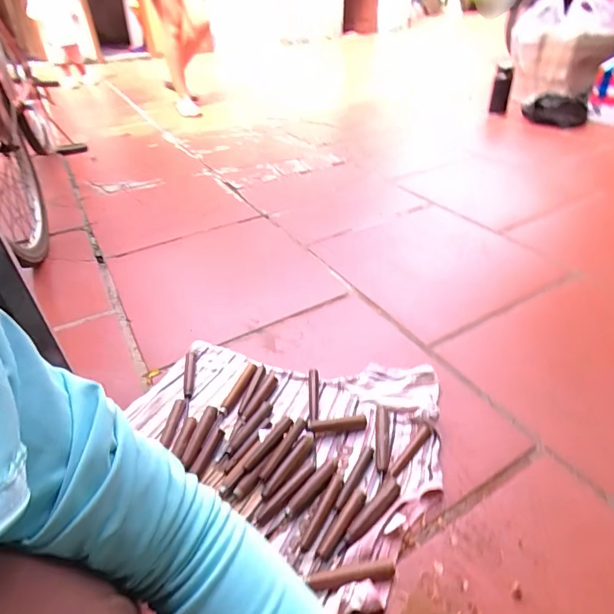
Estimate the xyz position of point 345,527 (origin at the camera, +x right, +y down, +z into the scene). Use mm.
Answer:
(53, 303, 571)

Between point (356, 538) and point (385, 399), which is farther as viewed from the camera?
point (385, 399)

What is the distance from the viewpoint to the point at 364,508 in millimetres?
581

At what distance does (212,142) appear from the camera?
8.027 ft

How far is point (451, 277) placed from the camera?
48.14 inches

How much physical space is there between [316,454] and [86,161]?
2349 millimetres

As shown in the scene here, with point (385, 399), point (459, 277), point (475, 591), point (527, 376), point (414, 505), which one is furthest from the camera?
point (459, 277)

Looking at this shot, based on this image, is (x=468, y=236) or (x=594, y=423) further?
(x=468, y=236)

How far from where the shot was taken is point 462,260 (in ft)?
4.140

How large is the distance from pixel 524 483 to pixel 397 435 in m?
0.198

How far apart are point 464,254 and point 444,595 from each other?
3.197 feet

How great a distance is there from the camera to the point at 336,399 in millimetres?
764

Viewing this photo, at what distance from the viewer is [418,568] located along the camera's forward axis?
539 millimetres

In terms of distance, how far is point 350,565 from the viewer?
53.3cm

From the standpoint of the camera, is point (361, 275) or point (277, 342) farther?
point (361, 275)

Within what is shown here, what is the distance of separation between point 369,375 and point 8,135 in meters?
1.315

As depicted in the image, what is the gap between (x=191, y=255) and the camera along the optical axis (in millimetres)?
1340

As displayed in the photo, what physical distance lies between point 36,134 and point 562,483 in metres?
2.417

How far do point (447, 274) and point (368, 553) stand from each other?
0.874 metres

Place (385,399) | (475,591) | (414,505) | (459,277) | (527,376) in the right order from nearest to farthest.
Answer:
(475,591)
(414,505)
(385,399)
(527,376)
(459,277)

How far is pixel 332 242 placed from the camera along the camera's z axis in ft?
4.490

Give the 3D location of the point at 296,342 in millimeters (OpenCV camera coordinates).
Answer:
(-22, 77, 905)

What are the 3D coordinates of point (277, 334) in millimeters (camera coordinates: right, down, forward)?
(-65, 61, 933)
